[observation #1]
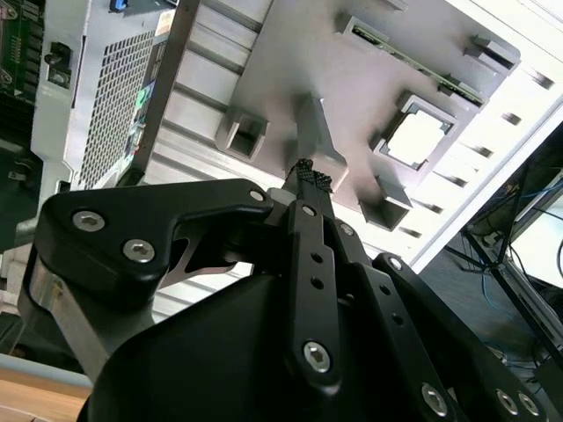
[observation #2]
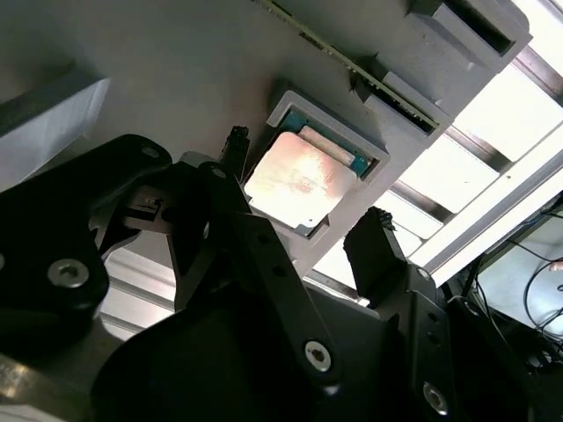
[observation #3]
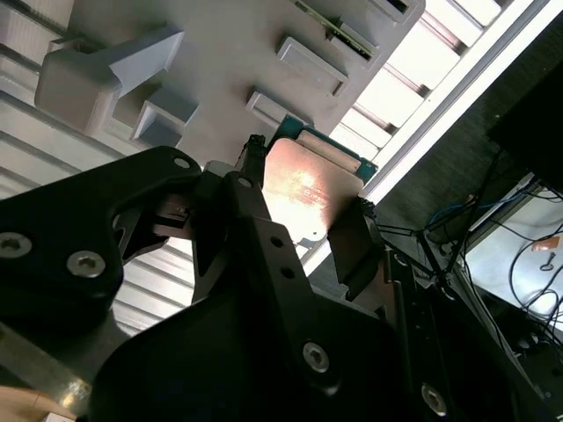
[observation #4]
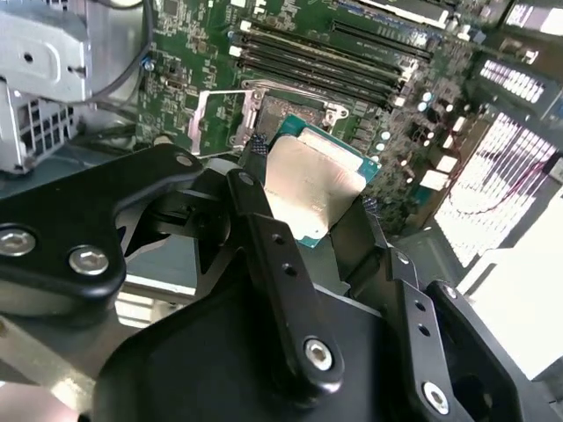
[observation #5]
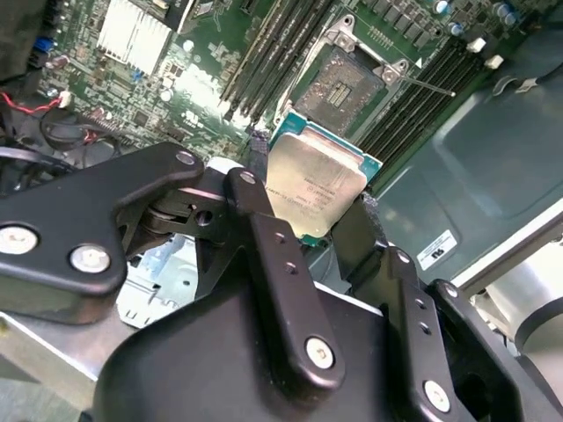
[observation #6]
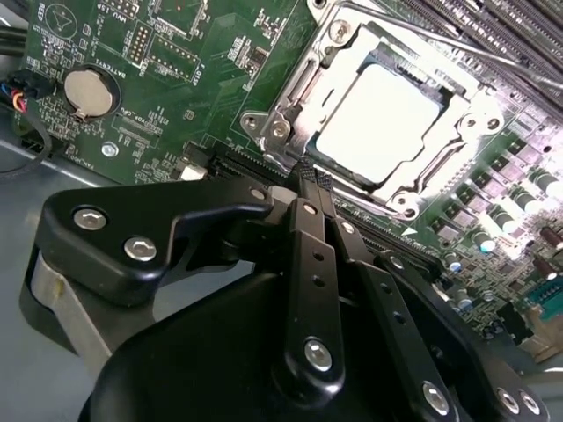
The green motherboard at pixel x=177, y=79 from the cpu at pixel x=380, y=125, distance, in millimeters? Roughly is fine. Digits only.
89

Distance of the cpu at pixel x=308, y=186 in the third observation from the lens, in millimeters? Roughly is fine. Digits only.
148

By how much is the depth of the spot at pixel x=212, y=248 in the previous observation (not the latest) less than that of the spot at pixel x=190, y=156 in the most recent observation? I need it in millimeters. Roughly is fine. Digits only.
45

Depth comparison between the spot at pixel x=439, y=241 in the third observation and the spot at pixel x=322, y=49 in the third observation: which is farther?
spot at pixel x=439, y=241 in the third observation

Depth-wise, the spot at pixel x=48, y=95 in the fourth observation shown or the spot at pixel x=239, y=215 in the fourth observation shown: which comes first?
spot at pixel x=239, y=215 in the fourth observation shown

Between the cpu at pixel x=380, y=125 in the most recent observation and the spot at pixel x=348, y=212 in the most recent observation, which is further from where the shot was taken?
spot at pixel x=348, y=212 in the most recent observation

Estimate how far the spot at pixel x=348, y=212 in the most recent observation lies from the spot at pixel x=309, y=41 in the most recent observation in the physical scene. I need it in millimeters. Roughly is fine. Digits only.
85

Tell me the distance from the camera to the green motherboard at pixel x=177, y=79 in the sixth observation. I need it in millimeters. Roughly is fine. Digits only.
149

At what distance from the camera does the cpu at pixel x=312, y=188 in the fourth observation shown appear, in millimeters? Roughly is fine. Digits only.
147

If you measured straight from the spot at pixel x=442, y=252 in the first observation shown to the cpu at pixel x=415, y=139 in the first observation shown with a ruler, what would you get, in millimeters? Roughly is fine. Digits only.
1319

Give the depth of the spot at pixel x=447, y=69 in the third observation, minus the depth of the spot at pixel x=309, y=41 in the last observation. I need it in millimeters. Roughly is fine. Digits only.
140

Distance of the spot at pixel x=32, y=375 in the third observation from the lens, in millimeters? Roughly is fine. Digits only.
57

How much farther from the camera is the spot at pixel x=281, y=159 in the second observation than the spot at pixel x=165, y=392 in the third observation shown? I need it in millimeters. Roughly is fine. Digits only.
104

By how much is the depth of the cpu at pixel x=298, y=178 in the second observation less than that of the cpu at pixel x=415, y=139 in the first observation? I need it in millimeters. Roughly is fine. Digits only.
170

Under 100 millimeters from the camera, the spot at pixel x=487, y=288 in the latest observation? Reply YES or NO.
NO

